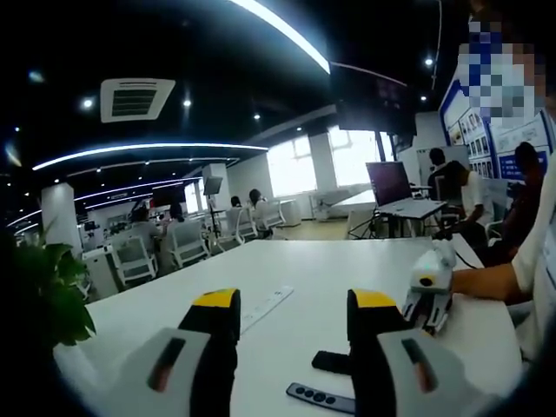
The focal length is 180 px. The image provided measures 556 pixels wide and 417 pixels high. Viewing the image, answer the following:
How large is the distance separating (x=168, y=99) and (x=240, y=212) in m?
2.250

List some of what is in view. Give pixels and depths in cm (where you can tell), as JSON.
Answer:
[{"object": "table", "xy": [295, 261], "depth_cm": 72.3}, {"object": "remote", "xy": [330, 361], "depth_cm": 21.2}, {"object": "flat white strip", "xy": [264, 307], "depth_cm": 42.6}, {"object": "laser pointer", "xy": [320, 398]}, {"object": "dark monitor", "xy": [388, 182], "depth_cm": 86.3}]

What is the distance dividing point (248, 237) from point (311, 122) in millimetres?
3316

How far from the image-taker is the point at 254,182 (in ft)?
19.857

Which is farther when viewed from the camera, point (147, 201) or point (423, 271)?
point (147, 201)

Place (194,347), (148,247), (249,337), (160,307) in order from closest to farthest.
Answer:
(194,347)
(249,337)
(160,307)
(148,247)

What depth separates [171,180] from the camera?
5575mm

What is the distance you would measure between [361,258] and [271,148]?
555.4 centimetres

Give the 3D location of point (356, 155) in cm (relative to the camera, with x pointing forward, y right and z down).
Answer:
(430.7, 169.4, -142.8)

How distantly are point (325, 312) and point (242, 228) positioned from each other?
2.771 metres

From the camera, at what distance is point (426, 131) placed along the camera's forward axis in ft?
10.289

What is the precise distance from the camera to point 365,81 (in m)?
0.704

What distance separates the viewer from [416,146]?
3312mm

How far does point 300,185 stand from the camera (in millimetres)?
5294

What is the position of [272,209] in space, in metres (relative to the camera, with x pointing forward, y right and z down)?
(3.730, -0.363, -0.026)

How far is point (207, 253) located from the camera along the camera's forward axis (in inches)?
90.95

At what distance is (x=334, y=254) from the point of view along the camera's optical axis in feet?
2.340

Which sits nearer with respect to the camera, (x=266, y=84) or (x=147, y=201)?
(x=266, y=84)
